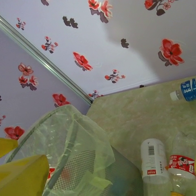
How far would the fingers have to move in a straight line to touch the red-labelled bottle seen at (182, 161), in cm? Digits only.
31.5
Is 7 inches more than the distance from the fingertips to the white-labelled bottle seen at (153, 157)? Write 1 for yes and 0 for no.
0
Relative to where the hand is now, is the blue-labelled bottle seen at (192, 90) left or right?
right
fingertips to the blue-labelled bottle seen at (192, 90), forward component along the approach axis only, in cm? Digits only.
37.1
